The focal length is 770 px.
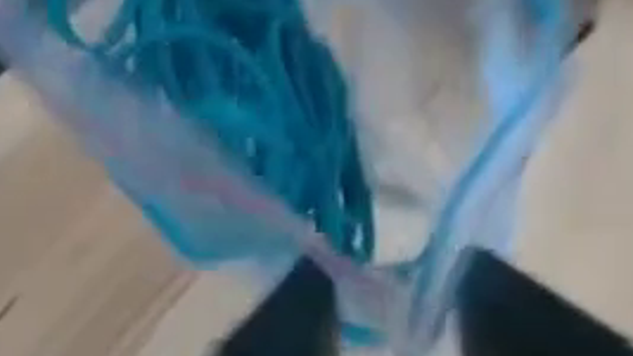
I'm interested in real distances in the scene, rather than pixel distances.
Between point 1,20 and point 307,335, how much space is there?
0.789 feet

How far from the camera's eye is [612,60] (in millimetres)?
404

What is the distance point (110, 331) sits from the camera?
245 mm

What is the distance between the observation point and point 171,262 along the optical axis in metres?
0.262

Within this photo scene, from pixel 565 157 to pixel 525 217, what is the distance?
1.78 inches

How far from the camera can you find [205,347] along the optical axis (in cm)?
25.4

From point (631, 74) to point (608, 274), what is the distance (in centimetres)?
12.6

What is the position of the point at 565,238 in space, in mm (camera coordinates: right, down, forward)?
(109, 26, 335)

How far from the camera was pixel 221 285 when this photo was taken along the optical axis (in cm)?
26.5

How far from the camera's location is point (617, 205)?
1.170 ft

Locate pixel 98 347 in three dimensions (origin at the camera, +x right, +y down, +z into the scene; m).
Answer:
(-0.067, 0.052, 0.241)

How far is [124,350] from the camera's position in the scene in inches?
9.60

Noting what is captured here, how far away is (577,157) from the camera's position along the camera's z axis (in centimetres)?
36.1

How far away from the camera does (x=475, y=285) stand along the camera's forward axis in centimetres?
9.6

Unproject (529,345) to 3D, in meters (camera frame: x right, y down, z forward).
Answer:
(0.022, 0.017, 0.078)
